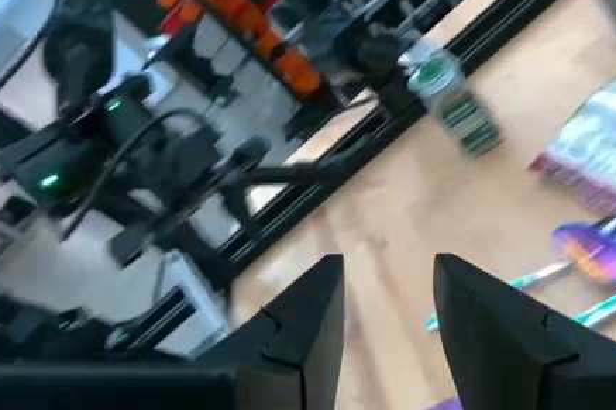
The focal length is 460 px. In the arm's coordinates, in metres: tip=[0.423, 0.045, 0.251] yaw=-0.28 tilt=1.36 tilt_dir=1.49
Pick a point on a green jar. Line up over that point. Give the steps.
Green jar: at (446, 96)
Where the gripper would land: below the picture
Error right in the picture ≈ -0.009 m
Error up in the picture ≈ 0.326 m
Picture right, in the arm's axes = (cos(yaw), sin(yaw)) = (cos(-0.28), sin(-0.28)) = (0.961, -0.276)
Picture up, in the arm's axes = (-sin(yaw), cos(yaw)) = (0.276, 0.961)
Move = error right * picture right + error up * picture up = -0.009 * (0.961, -0.276) + 0.326 * (0.276, 0.961) = (0.081, 0.316) m
Goal = tip + move = (0.423, 0.045) + (0.081, 0.316) = (0.504, 0.361) m
Distance to move = sqrt(0.081^2 + 0.316^2) = 0.326 m
Lined up to begin with (within 0.02 m)? 0.326 >= 0.02, so no
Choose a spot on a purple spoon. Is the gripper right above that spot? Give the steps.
Purple spoon: at (595, 241)
Where the gripper would land: below the picture
Error right in the picture ≈ 0.031 m
Error up in the picture ≈ 0.150 m
Picture right, in the arm's axes = (cos(yaw), sin(yaw)) = (cos(-0.28), sin(-0.28)) = (0.961, -0.276)
Picture up, in the arm's axes = (-sin(yaw), cos(yaw)) = (0.276, 0.961)
Move = error right * picture right + error up * picture up = 0.031 * (0.961, -0.276) + 0.150 * (0.276, 0.961) = (0.071, 0.136) m
Goal = tip + move = (0.423, 0.045) + (0.071, 0.136) = (0.494, 0.181) m
Distance to move = sqrt(0.071^2 + 0.136^2) = 0.153 m
Lined up (within 0.02 m)? 0.153 >= 0.02, so no
